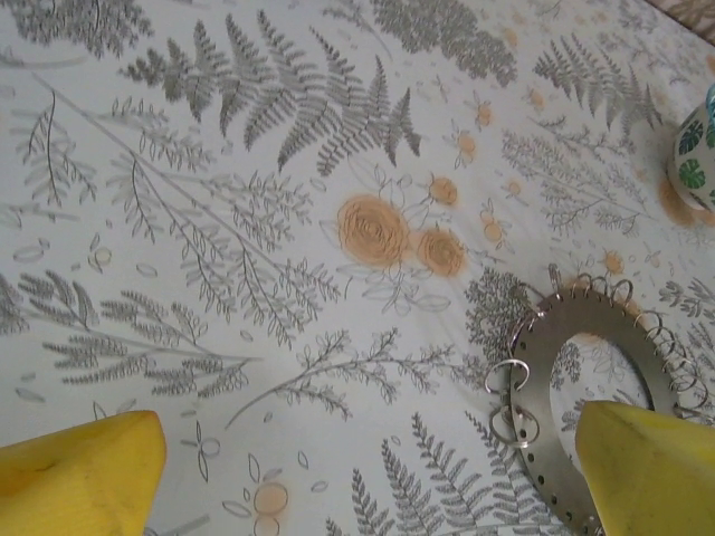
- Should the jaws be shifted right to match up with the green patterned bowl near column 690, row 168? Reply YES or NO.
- YES
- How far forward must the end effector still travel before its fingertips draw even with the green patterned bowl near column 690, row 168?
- 0.266 m
